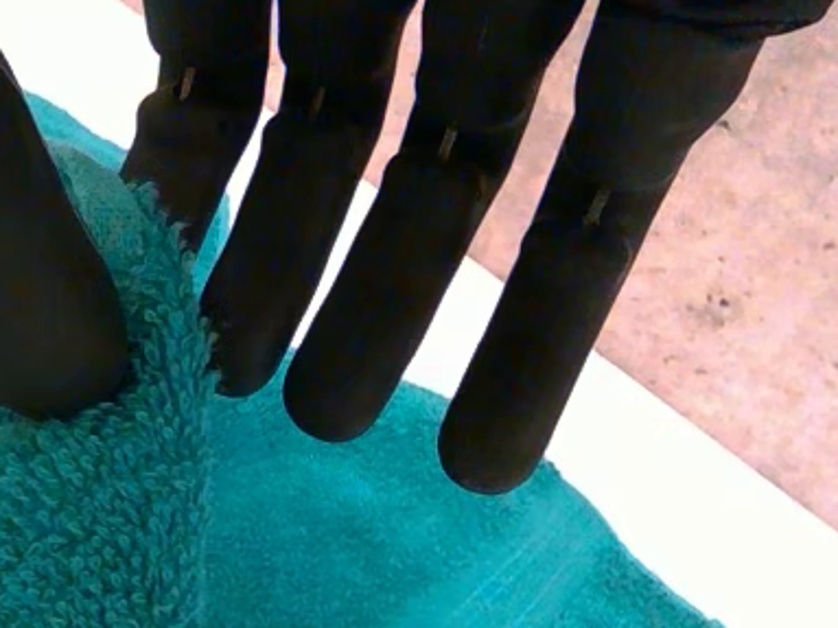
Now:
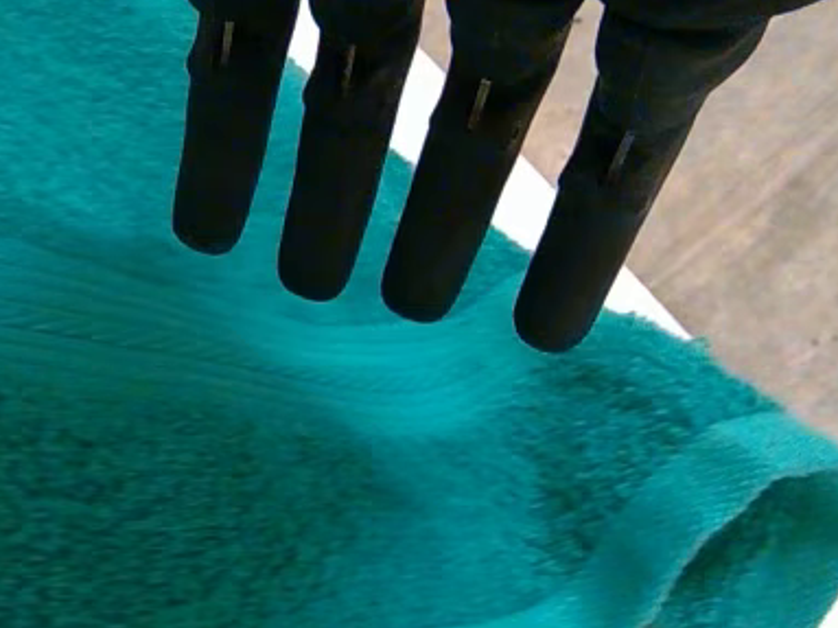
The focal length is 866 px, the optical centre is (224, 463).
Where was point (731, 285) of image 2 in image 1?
[500, 207]
